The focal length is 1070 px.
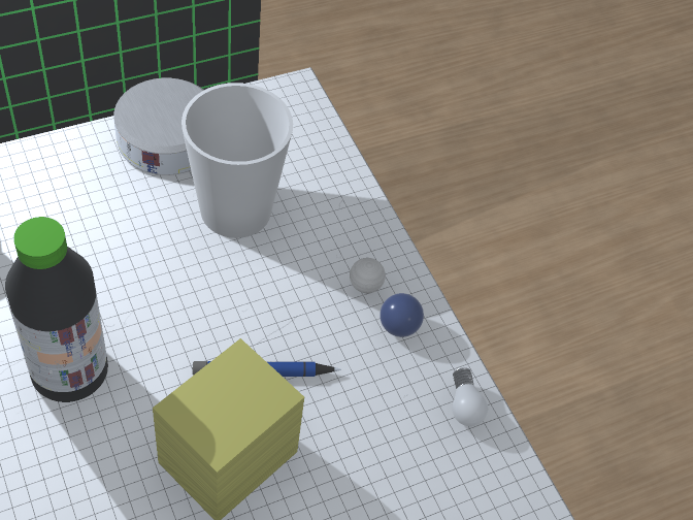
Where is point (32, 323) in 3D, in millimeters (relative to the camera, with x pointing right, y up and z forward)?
(-198, -40, 671)

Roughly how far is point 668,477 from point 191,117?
0.97 metres

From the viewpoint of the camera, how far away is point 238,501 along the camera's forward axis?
718mm

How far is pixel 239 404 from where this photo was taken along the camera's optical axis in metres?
0.68

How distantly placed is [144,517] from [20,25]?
50.6 centimetres

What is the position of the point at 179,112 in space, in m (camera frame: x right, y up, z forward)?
(-0.137, 0.121, 0.877)

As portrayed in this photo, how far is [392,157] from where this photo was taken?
1.78 metres

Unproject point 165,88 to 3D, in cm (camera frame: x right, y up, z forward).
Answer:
(-15.2, 14.4, 89.2)

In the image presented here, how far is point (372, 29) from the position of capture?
1.96 metres

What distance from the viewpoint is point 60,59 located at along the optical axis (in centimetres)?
103.8

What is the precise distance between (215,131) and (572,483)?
85.4 centimetres

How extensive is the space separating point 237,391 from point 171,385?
0.10 meters

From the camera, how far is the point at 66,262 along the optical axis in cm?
65.7

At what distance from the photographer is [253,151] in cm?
85.2

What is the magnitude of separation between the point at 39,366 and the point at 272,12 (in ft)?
4.43

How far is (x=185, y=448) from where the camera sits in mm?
667

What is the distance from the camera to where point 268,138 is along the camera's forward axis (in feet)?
2.73
